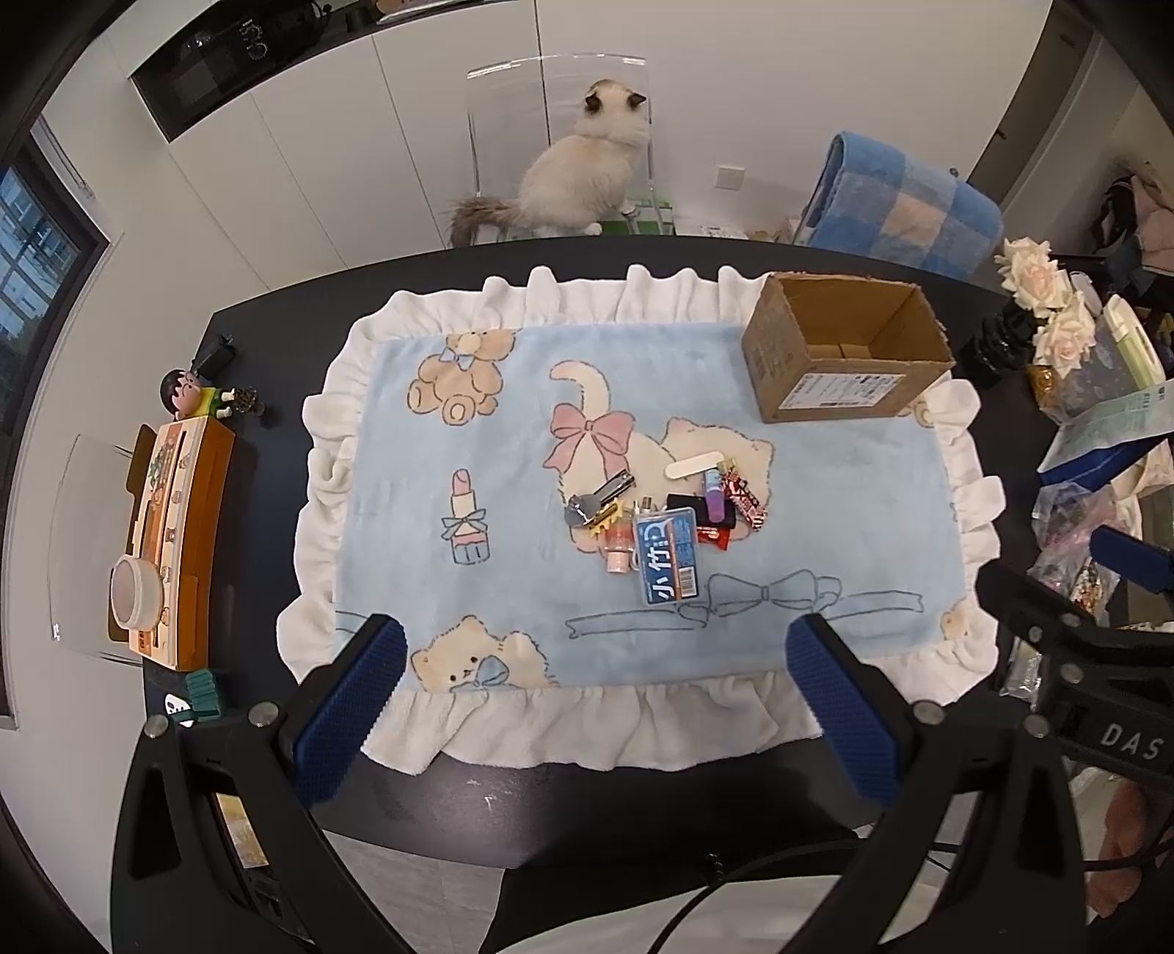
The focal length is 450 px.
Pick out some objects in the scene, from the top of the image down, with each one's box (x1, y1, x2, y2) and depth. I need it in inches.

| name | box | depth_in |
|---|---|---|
| white cat | [450, 79, 649, 247] | 32.4 |
| blue plaid blanket | [796, 132, 1002, 280] | 23.8 |
| cardboard box | [742, 273, 954, 423] | 19.4 |
| blue ruffled blanket | [335, 324, 965, 692] | 18.2 |
| white cat | [550, 361, 774, 552] | 18.1 |
| purple lighter | [704, 469, 725, 524] | 16.5 |
| nail clipper | [564, 469, 635, 528] | 17.1 |
| blue card packet | [635, 509, 699, 605] | 15.3 |

